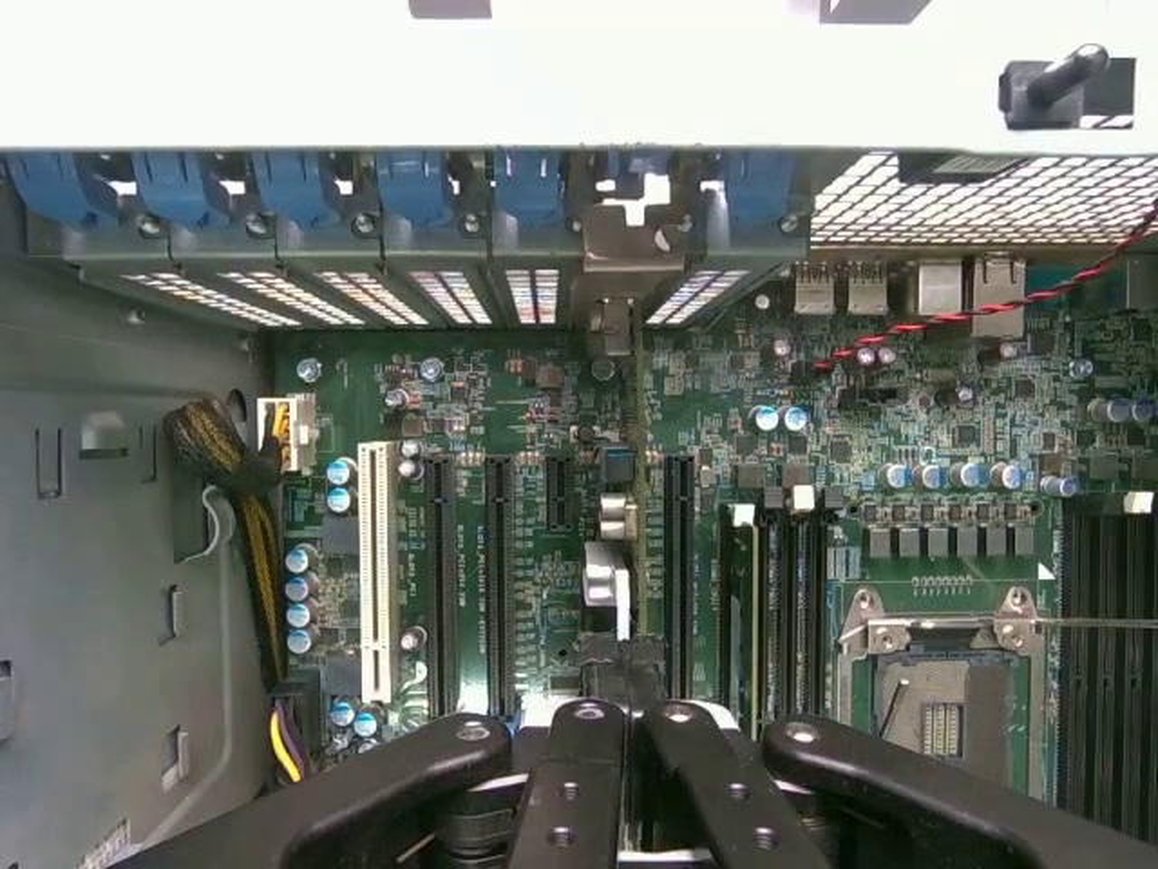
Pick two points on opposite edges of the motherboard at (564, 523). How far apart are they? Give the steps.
Real size ≈ 27.6 cm
Edges: (285, 509), (1069, 550)
Size in the image = sqrt((1069 - 285)^2 + (550 - 509)^2) = 785 px
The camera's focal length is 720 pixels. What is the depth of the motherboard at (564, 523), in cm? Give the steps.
Distance from the camera = focal length * real size / size in the image = 720 * 27.6 / 785 = 25.3 cm
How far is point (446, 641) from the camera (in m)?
0.24
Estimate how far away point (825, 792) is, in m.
0.10
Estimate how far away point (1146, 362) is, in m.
0.25
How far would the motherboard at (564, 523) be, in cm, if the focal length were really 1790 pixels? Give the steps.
Distance from the camera = focal length * real size / size in the image = 1790 * 27.6 / 785 = 62.9 cm
